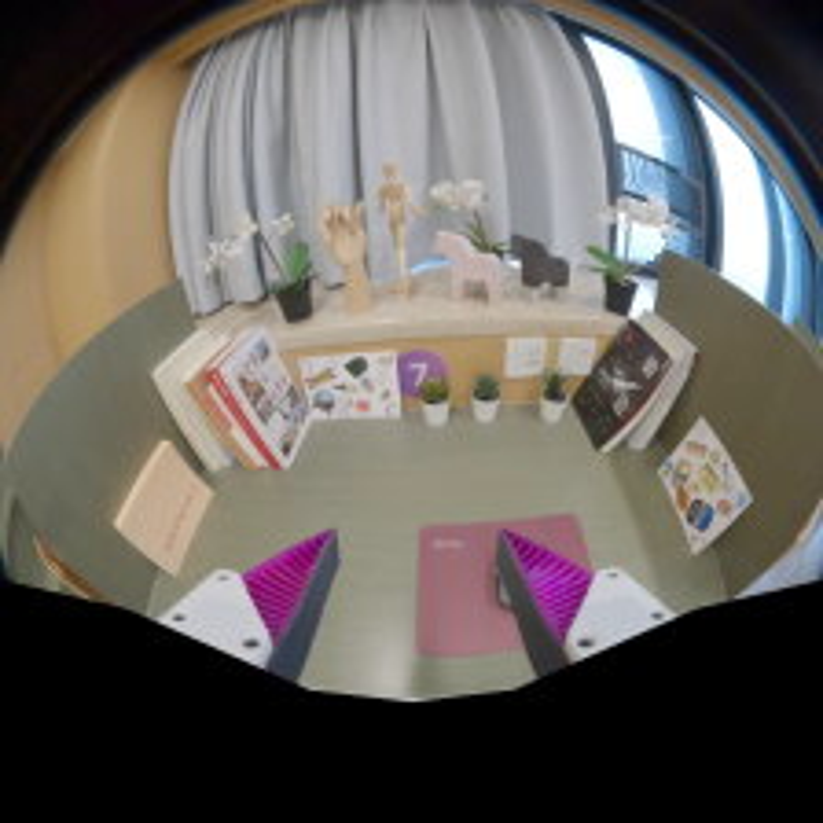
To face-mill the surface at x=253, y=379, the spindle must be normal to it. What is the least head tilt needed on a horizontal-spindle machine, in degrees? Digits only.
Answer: 13
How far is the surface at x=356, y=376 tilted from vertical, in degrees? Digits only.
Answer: 11
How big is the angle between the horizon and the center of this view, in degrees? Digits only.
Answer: 38
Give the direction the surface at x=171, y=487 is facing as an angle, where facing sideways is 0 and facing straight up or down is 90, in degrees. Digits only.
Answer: 10
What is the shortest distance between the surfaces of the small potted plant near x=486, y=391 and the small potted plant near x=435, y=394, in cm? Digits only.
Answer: 4.3
